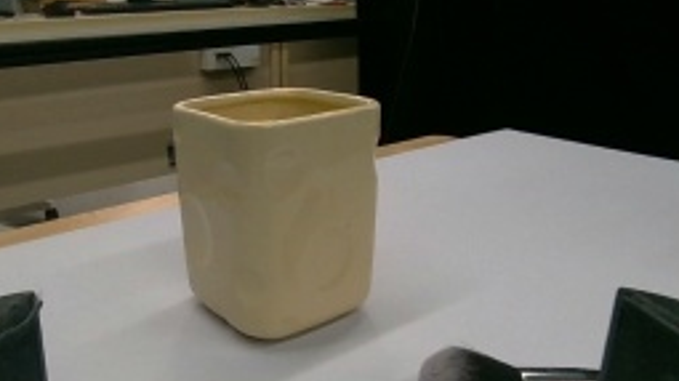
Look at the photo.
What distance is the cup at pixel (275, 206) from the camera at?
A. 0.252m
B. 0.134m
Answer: A
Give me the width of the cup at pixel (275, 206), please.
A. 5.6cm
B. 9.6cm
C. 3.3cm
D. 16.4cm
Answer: B
